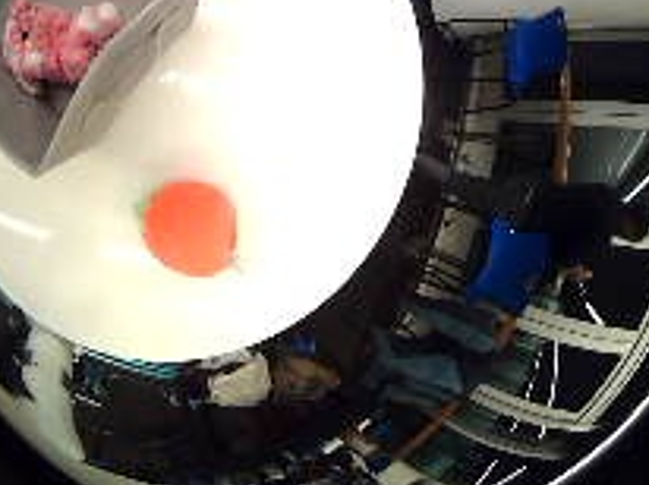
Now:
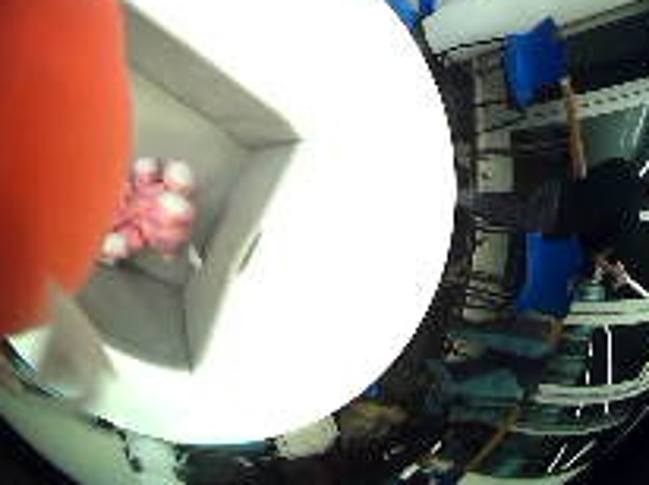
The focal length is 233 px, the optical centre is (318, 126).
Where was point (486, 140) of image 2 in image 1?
[474, 122]
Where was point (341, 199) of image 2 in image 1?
[277, 93]
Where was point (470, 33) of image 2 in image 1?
[476, 8]
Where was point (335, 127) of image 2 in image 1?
[285, 18]
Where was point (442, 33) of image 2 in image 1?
[446, 0]
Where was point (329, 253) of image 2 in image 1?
[253, 148]
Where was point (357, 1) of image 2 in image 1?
out of view
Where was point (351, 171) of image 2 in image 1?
[294, 67]
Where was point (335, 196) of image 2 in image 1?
[270, 88]
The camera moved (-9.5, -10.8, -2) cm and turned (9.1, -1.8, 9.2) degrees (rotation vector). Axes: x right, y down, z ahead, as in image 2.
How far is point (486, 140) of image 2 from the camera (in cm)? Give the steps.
In image 1: (474, 122)
Lens distortion: too large to triangulate
Depth ≈ 234.9 cm
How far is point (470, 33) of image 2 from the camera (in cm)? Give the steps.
In image 1: (476, 8)
Lens distortion: too large to triangulate
Depth ≈ 155.9 cm
